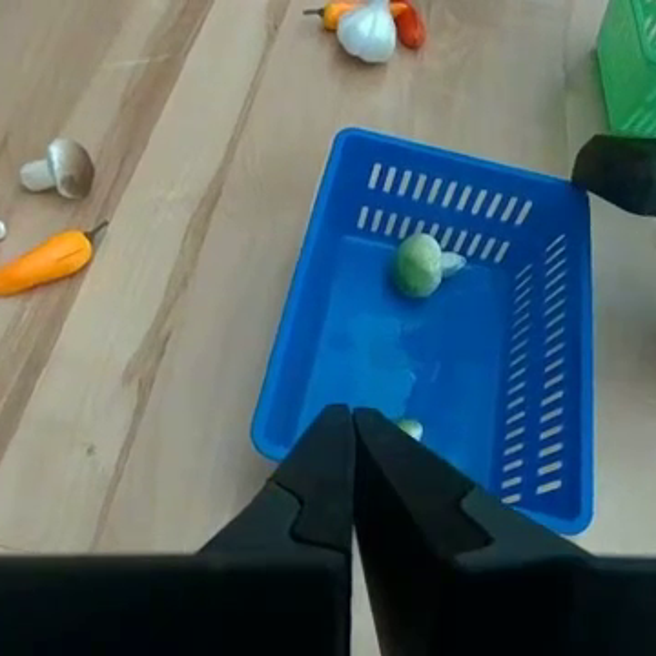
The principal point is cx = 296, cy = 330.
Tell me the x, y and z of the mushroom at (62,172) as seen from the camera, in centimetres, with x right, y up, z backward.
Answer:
(-11.1, 7.6, -27.9)
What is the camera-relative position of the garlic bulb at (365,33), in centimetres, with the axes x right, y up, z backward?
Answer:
(4.0, 17.7, -35.1)
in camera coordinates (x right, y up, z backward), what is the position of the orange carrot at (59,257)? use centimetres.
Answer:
(-10.8, 3.4, -26.8)
